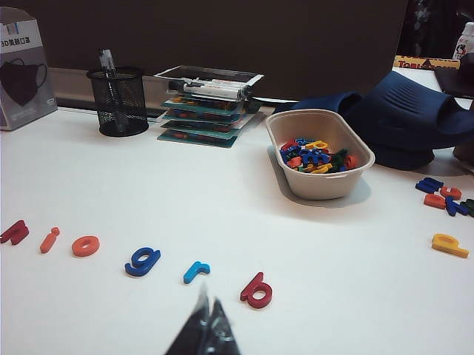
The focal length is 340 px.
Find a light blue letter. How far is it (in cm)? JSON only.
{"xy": [196, 271], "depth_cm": 30.7}
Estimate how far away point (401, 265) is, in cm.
32.4
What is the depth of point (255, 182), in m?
0.46
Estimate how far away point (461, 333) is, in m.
0.26
